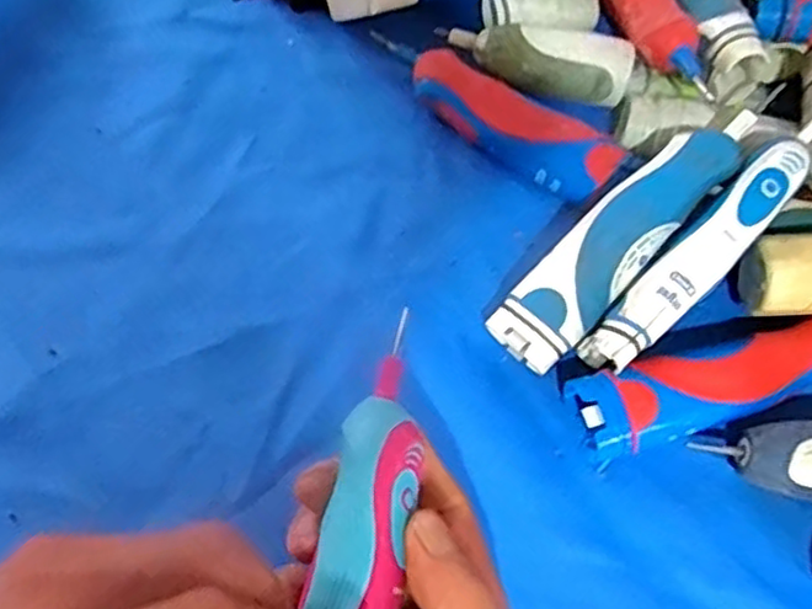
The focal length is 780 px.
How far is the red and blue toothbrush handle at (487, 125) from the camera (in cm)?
39.3
